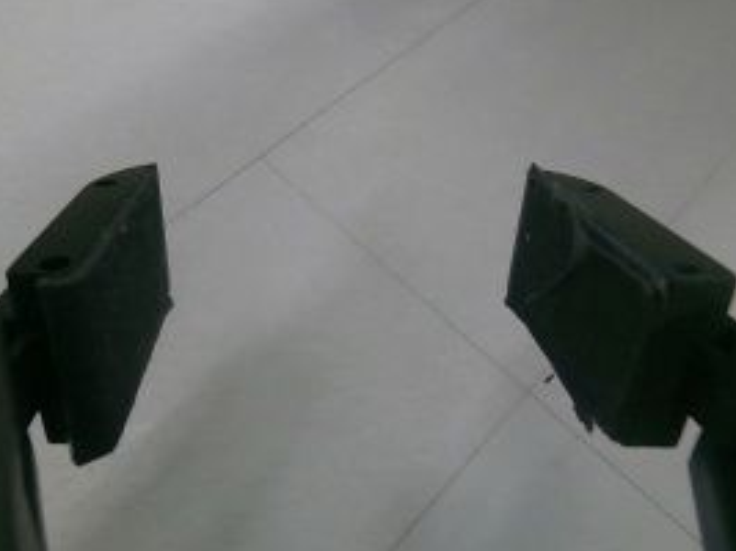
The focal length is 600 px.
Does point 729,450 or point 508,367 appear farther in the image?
point 508,367

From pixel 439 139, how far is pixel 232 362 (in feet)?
0.29

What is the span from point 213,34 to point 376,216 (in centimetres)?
8.5

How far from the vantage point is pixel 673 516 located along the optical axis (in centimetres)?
13.6

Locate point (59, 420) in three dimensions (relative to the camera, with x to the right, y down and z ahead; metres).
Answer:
(-0.043, 0.020, 0.080)

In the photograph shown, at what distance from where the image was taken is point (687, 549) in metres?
0.13

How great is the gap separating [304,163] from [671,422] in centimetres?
11.4

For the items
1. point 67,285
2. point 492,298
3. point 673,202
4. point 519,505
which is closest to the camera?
point 67,285

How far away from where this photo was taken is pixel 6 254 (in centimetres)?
14.3

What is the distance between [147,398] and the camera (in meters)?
0.13

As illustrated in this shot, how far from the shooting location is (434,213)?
0.545 feet

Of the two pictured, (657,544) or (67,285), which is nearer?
(67,285)

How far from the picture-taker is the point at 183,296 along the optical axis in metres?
0.14

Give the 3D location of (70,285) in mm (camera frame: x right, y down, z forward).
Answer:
(-37, 1, 71)

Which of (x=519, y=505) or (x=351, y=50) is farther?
(x=351, y=50)

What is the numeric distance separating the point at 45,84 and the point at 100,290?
12.6 centimetres

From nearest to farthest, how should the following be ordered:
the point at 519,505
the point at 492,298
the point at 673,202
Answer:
the point at 519,505 < the point at 492,298 < the point at 673,202

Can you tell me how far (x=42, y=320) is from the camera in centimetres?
7.4

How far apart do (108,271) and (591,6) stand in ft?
0.64

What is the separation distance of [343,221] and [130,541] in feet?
0.30

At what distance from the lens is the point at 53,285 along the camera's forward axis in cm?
7.1

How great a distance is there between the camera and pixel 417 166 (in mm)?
173

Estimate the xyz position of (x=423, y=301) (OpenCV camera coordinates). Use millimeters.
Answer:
(13, 7, 153)
